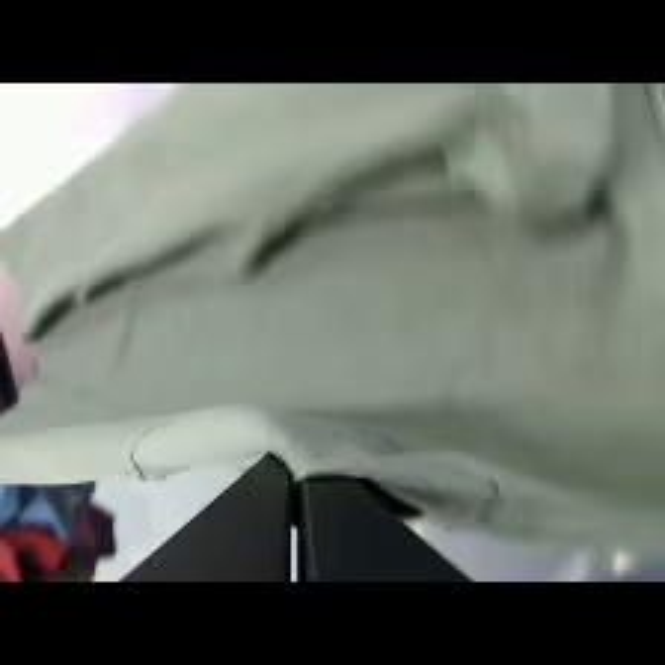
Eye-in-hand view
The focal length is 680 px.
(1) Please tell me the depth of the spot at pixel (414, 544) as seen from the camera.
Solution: I'd say 13.7 centimeters.
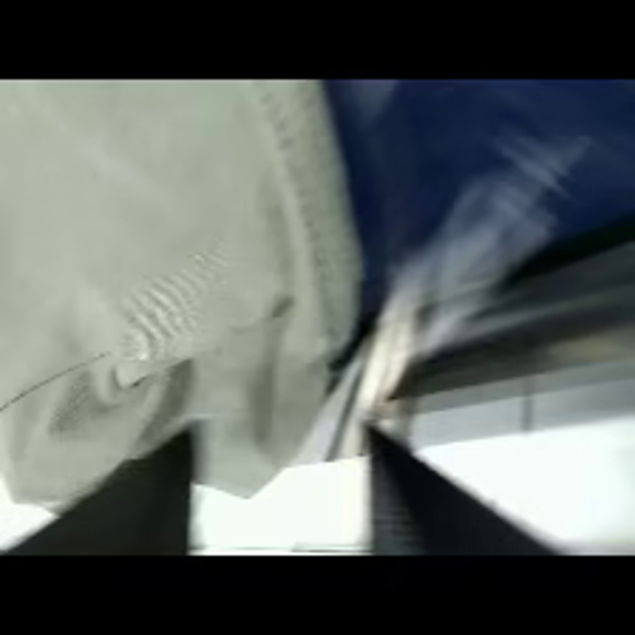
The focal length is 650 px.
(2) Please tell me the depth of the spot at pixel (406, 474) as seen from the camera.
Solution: I'd say 16.3 centimeters.
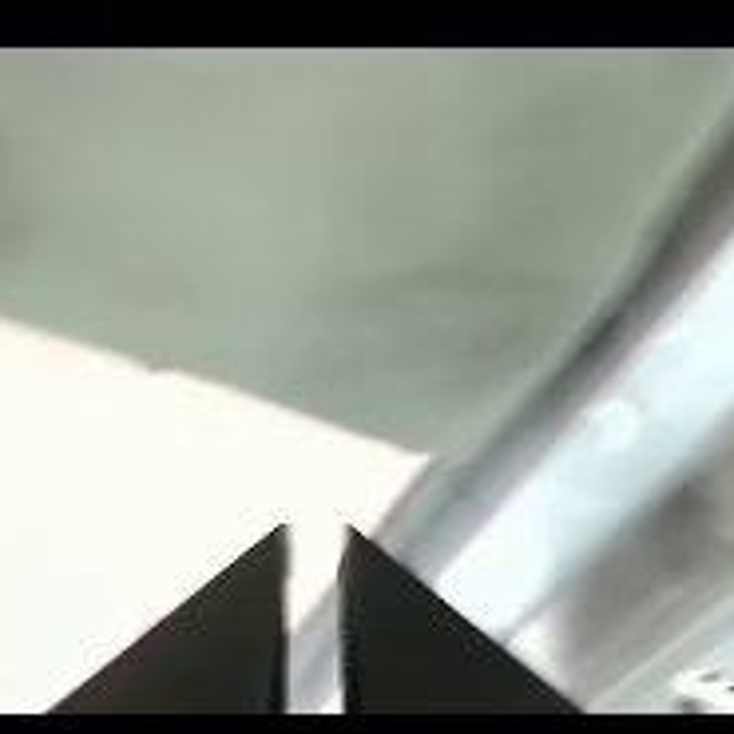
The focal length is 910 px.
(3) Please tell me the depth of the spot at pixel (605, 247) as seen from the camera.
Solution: I'd say 28.7 centimeters.
